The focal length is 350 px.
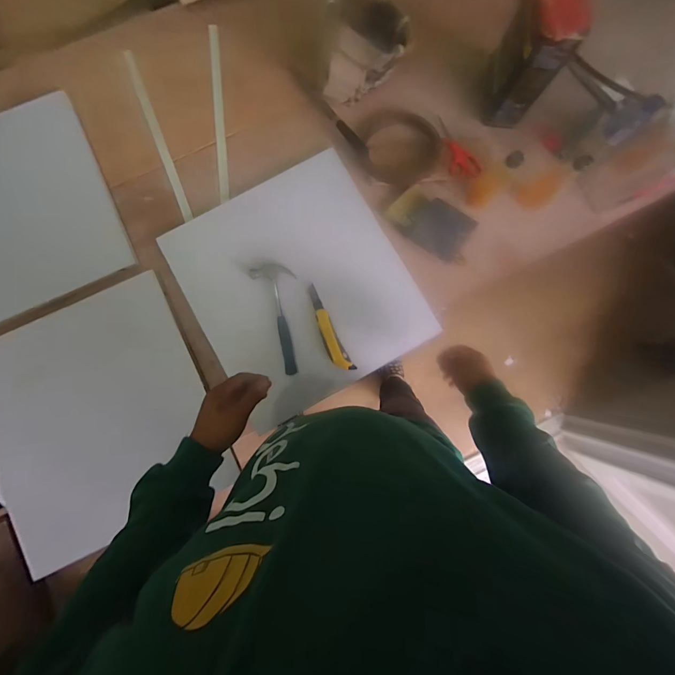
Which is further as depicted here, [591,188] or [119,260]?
[119,260]

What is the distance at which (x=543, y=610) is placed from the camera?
0.836 ft

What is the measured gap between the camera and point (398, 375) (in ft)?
4.227

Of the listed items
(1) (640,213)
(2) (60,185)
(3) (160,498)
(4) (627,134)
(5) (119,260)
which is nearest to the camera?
(3) (160,498)

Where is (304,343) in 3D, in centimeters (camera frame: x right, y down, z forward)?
(-7.6, 1.1, 77.5)

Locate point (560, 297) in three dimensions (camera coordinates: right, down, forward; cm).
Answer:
(85.0, -15.6, 135.5)

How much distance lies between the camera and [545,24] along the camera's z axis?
614mm

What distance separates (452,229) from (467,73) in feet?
1.442

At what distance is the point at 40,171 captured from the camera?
2.809 ft

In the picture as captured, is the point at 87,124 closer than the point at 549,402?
Yes

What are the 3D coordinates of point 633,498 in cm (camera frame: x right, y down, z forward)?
(105.1, 56.9, 130.2)

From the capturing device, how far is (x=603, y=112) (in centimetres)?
82.8

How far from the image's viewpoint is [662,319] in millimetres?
1213

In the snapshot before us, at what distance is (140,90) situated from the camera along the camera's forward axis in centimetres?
79.2

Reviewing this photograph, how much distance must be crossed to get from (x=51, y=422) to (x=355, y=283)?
755 millimetres

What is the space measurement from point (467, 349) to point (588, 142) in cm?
59.3

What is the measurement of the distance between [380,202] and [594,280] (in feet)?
3.225

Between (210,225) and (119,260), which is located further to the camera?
(119,260)

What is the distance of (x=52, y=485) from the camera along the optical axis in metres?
0.785

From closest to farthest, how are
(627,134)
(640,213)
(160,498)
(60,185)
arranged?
1. (160,498)
2. (627,134)
3. (60,185)
4. (640,213)

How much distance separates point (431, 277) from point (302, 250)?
328 millimetres

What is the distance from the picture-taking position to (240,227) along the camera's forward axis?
730mm

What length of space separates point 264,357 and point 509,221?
65.3 cm
